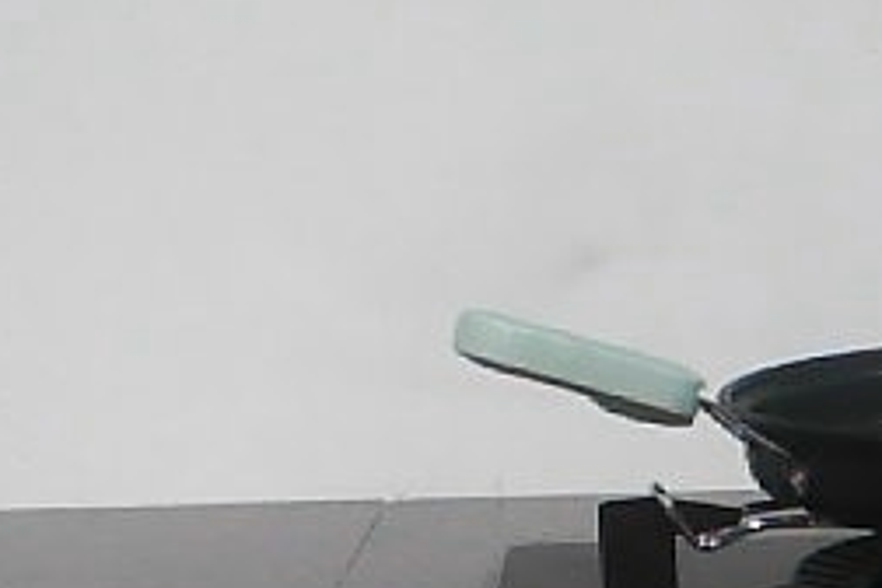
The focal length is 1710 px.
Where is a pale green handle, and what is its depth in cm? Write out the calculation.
Position in the image: (638, 386)
Edge pixels: (458, 331), (699, 403)
Size in pixels = sqrt((699 - 458)^2 + (403 - 331)^2) = 252 px
Real size ≈ 6.3 cm
Distance from the camera = focal length * real size / size in pixels = 1710 * 6.3 / 252 = 42.8 cm
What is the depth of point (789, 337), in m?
0.734
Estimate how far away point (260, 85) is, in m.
0.713
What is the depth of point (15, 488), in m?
0.765
